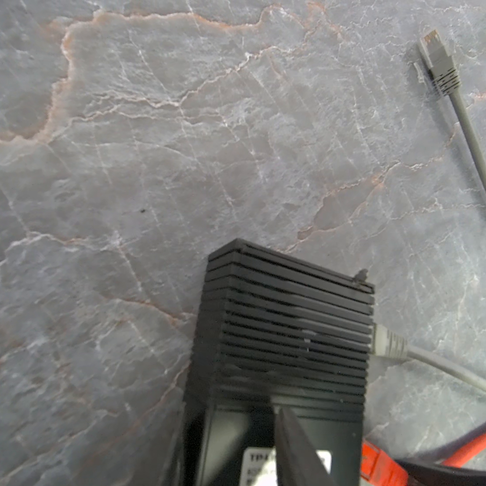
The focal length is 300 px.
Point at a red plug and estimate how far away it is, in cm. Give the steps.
Location: (382, 471)
Edges: (373, 485), (389, 457)
Apparent span = sqrt((389 - 373)**2 + (485 - 457)**2) = 32 px
Physical span ~ 1.3 cm
Distance from the camera = focal length * physical span / apparent span = 300 * 1.3 / 32 = 12.2 cm
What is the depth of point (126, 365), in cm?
10.5
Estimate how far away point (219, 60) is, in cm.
13.9
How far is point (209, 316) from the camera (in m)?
0.10
